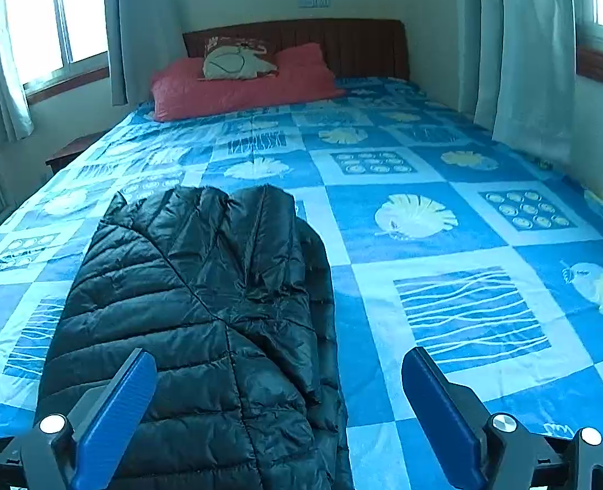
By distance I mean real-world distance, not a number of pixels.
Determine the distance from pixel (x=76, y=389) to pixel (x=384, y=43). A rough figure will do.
189 centimetres
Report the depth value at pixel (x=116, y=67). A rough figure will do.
142 centimetres
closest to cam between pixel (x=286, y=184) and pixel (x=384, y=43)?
pixel (x=286, y=184)
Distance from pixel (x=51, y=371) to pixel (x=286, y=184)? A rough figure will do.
51 centimetres
